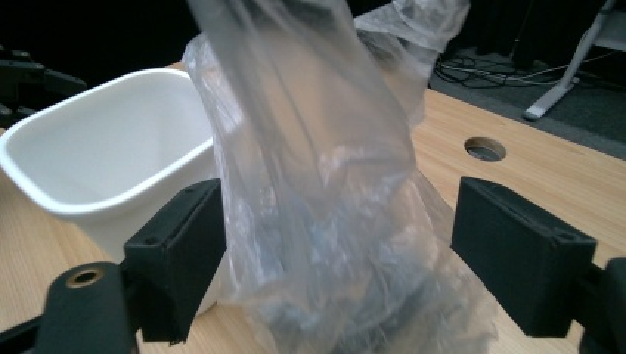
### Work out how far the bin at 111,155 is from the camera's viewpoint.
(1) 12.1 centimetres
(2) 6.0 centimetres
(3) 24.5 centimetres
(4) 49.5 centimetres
(3) 24.5 centimetres

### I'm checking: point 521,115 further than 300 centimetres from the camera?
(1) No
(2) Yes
(1) No

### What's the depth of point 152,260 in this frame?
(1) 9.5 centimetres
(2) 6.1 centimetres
(2) 6.1 centimetres

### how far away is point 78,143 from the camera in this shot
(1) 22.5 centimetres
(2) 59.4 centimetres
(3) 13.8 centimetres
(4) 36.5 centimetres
(1) 22.5 centimetres

